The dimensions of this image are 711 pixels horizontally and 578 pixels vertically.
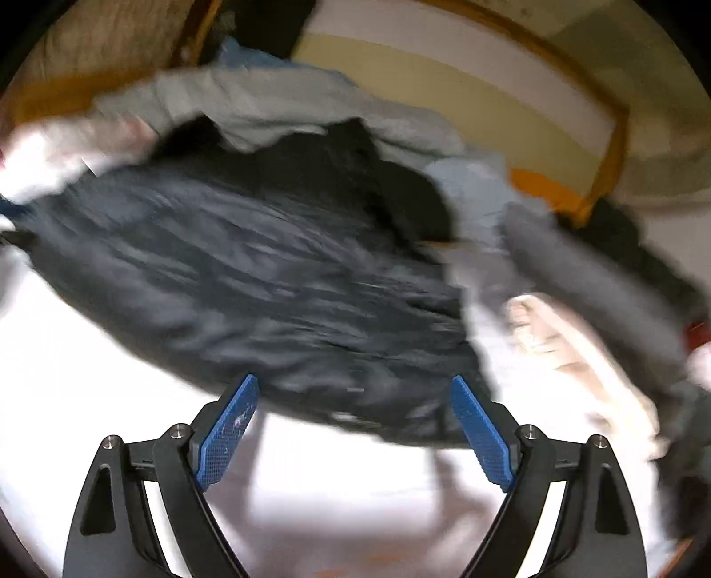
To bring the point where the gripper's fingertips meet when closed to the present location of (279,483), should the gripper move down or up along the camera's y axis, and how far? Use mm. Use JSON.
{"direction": "down", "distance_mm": 43}

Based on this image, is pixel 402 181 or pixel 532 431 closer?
pixel 532 431

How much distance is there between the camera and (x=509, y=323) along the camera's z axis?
0.27 m

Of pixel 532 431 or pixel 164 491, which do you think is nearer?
pixel 164 491

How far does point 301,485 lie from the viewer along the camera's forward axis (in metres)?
0.10

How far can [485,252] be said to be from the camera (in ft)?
1.75

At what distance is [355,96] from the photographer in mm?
656

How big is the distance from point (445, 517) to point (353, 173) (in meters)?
0.49

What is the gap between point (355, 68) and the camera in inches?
31.32

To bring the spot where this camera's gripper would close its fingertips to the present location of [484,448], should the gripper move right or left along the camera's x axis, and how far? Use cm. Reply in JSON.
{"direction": "right", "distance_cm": 4.2}

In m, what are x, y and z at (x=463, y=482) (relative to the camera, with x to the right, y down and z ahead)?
(0.058, 0.097, 0.113)

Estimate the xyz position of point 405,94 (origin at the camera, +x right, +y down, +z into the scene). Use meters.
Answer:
(0.196, -0.795, 0.831)

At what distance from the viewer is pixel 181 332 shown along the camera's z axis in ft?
0.38

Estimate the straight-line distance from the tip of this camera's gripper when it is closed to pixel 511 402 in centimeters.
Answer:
13.9

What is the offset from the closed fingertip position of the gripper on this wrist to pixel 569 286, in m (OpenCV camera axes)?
(0.198, -0.048, 0.067)

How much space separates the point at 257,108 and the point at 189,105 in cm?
23.0

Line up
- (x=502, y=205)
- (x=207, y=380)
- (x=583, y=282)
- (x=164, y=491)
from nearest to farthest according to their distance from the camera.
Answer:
(x=164, y=491)
(x=207, y=380)
(x=583, y=282)
(x=502, y=205)

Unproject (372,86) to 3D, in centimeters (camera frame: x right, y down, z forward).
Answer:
(6.9, -83.4, 83.0)

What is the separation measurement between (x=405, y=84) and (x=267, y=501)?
1192mm

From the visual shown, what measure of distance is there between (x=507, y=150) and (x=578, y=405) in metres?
1.05

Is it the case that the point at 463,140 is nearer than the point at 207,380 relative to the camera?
No

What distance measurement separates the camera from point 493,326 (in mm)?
268

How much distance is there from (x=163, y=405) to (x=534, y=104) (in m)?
1.35

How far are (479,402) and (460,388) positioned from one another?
17mm

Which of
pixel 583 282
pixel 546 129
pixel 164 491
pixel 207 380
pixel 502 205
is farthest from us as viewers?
pixel 546 129

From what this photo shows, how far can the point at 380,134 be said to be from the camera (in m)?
0.63

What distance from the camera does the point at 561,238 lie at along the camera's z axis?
21.8 cm
